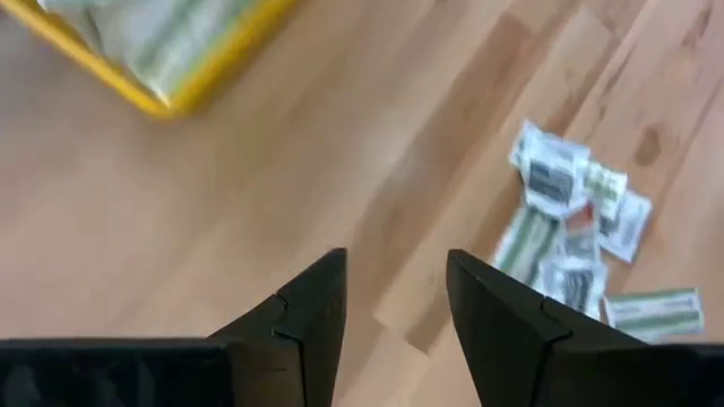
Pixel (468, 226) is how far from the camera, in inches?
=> 9.5
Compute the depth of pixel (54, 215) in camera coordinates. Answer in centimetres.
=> 19.0
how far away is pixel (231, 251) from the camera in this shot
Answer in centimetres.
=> 20.8
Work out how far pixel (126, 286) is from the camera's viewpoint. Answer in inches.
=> 7.7
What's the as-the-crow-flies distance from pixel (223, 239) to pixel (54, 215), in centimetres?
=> 8.5
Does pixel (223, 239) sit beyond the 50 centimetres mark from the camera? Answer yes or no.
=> no
